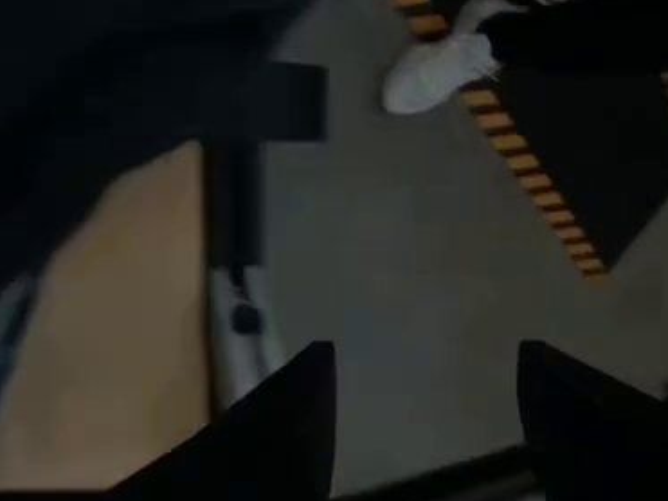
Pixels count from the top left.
**How far is point (x=636, y=267) from where the picture was taken? Tell me briefly.**
Point (x=636, y=267) sits about 138.4 centimeters away.

**How far from the camera would you say point (x=164, y=31) is? Tell me briefly.**
Approximately 18.4 centimeters.

**Could you work out the distance between point (x=551, y=80) and point (x=36, y=287)? Tell me briefly.**
Roughly 113.2 centimeters in a straight line.

**Which object lies further away from the lens, point (x=548, y=141) or point (x=161, y=215)? Tell me briefly.**
Point (x=548, y=141), by depth.

**is point (x=67, y=53) closer than 10 centimeters to the camera
Reply YES or NO.**
NO.

**Which is closer to the camera if you compare point (x=36, y=287) and point (x=551, y=80)? Tell me briefly.**
It's point (x=36, y=287).

**How long would a straight line from point (x=548, y=141) to point (x=67, y=53) be? Tell me briefly.**
roughly 112.8 centimeters

